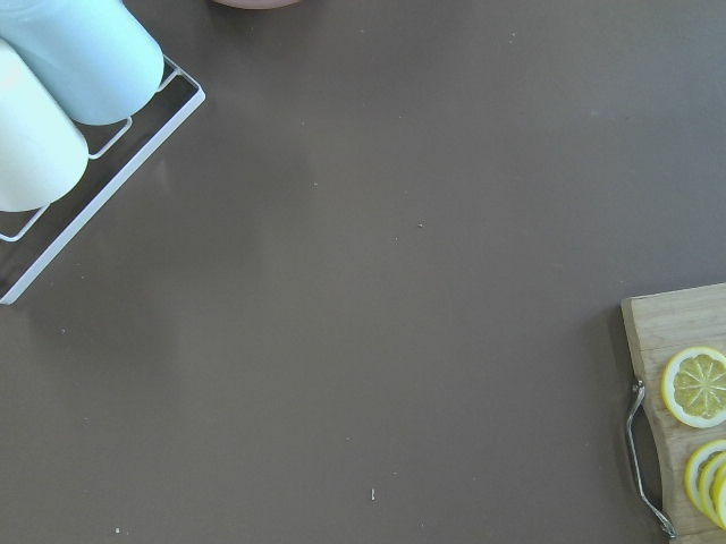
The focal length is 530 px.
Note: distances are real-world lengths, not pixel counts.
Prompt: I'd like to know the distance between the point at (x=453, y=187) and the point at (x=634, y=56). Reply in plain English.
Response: About 19.7 cm.

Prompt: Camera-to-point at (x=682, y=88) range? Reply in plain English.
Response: Close to 44.3 cm.

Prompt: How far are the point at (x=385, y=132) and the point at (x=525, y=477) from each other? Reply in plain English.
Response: Best guess: 29.0 cm.

